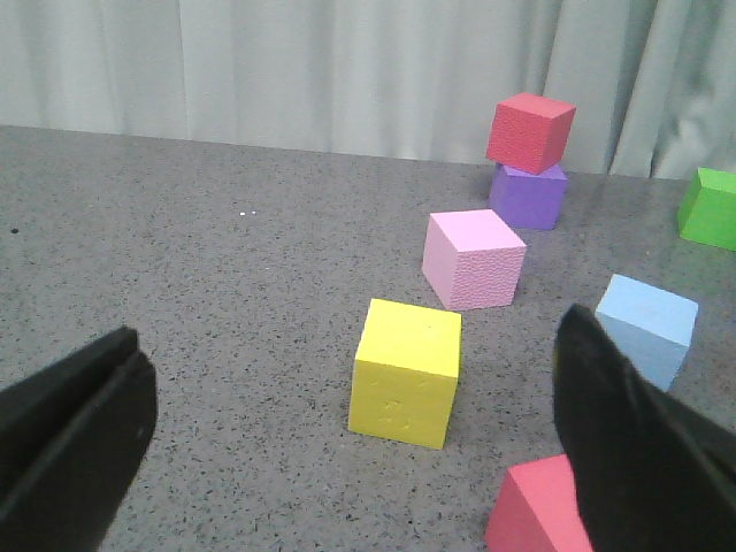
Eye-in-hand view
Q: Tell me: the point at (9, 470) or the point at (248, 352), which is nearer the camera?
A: The point at (9, 470) sits closer.
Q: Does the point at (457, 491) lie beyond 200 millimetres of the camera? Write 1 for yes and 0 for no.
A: 1
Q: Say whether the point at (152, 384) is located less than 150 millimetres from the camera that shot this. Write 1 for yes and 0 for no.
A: 1
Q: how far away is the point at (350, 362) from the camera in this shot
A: It's 409 millimetres away.
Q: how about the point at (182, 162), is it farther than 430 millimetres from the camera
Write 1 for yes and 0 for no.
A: 1
